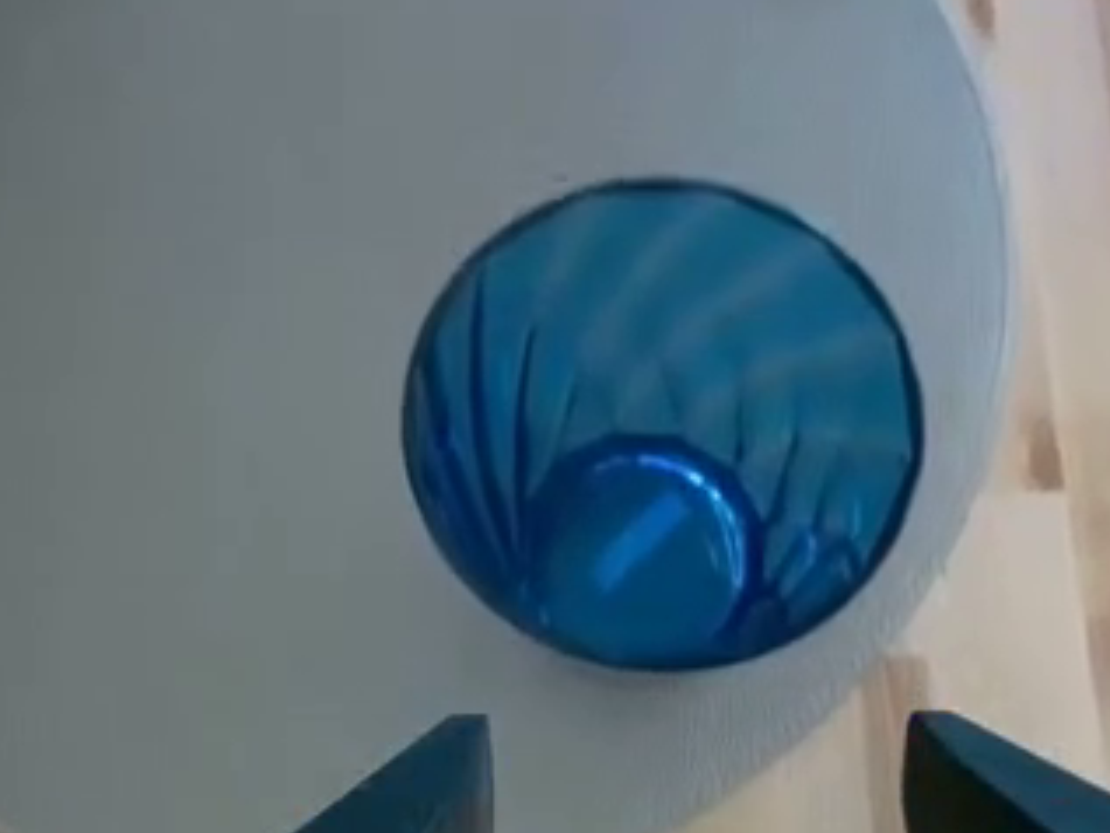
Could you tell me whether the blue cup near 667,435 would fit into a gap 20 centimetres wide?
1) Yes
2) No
1
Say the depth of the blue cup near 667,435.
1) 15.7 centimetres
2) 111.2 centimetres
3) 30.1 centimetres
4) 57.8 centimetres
3
